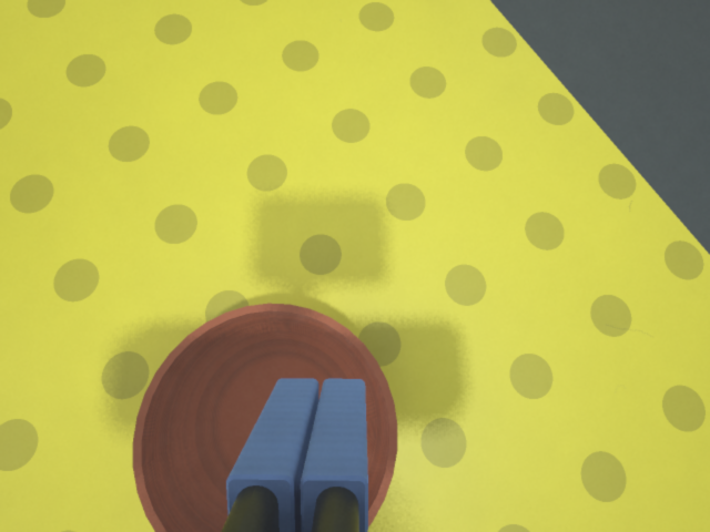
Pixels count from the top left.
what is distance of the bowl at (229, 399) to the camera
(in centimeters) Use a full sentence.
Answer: The range from the camera to the bowl at (229, 399) is 15.0 centimetres.
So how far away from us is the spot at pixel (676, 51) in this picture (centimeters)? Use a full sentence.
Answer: The camera sees the spot at pixel (676, 51) at a depth of 100.9 centimetres.
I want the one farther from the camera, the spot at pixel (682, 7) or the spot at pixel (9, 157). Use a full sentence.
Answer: From the camera's viewpoint, the farther of the spot at pixel (682, 7) and the spot at pixel (9, 157) is the spot at pixel (682, 7).
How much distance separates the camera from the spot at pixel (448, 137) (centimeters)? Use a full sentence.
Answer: The camera is separated from the spot at pixel (448, 137) by 18.6 centimetres.
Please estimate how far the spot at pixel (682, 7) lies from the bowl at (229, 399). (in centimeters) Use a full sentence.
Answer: The vector from the spot at pixel (682, 7) to the bowl at (229, 399) has a length of 161.6 centimetres.
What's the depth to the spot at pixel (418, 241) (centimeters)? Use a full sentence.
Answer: From where the picture was taken, the spot at pixel (418, 241) is about 17.3 centimetres away.
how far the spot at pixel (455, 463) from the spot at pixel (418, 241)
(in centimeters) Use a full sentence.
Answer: A string stretched from the spot at pixel (455, 463) to the spot at pixel (418, 241) would measure 10.3 centimetres.
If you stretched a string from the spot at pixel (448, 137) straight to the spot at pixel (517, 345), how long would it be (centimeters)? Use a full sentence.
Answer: The real-world distance between the spot at pixel (448, 137) and the spot at pixel (517, 345) is approximately 11.2 centimetres.
